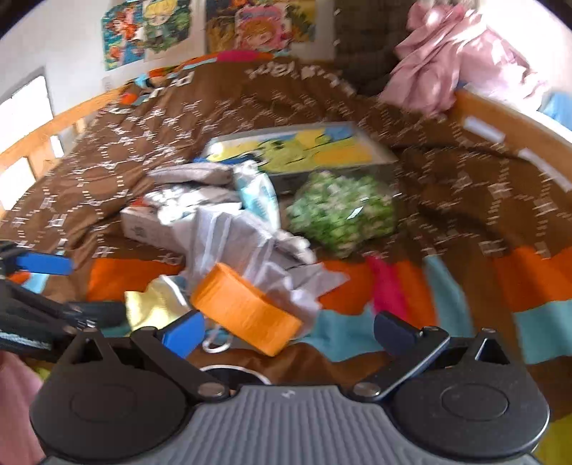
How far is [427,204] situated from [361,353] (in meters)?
0.26

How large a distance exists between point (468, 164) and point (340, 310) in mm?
320

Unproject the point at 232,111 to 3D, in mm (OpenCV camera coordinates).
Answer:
(-165, -395, 679)

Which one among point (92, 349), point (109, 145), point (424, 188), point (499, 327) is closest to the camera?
point (92, 349)

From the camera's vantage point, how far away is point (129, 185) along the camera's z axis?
0.46 meters

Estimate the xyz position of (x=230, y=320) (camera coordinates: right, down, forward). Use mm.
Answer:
(-51, 62, 221)

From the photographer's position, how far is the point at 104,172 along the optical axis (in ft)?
1.47

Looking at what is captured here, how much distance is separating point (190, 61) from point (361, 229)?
94.6cm

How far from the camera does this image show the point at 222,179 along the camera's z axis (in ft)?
1.17

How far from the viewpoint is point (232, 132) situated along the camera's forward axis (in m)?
0.65

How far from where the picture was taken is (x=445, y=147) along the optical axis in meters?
0.39

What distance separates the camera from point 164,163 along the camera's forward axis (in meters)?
0.52

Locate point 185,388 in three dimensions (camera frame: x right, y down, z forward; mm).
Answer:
(-26, 34, 55)

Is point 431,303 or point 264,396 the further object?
point 431,303

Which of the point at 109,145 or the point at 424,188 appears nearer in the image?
the point at 424,188

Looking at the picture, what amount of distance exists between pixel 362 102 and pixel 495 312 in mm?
657

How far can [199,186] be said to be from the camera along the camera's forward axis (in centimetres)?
34.9

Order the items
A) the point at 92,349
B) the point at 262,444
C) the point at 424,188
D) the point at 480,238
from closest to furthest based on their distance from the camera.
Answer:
the point at 262,444 → the point at 92,349 → the point at 480,238 → the point at 424,188

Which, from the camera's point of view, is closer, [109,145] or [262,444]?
[262,444]

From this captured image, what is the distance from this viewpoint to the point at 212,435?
4.1 cm

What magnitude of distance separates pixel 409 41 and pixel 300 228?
67.5cm

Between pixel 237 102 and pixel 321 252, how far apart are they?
589 mm

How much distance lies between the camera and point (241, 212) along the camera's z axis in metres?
0.30
